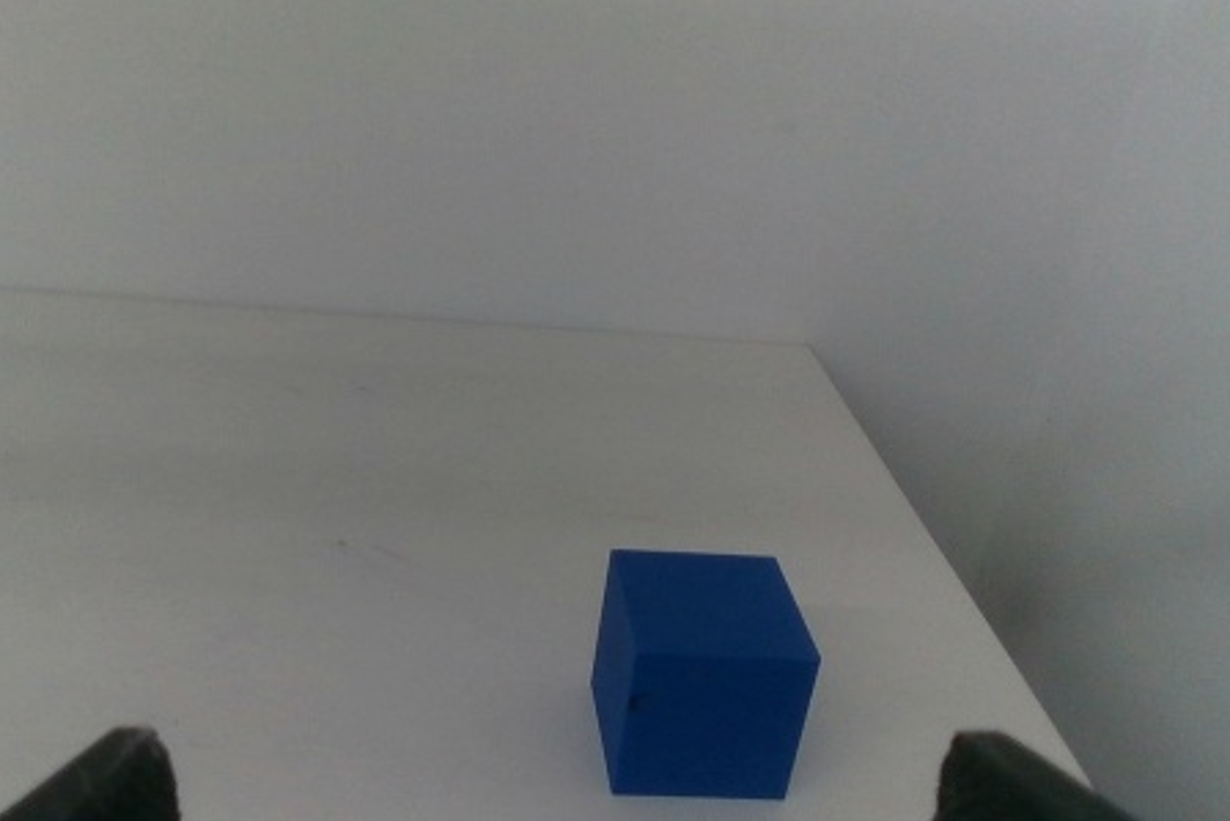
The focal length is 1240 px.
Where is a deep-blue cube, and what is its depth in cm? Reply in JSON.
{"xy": [706, 660], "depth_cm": 32.1}
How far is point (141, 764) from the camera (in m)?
0.106
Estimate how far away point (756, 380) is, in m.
0.614
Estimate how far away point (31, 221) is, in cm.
61.1
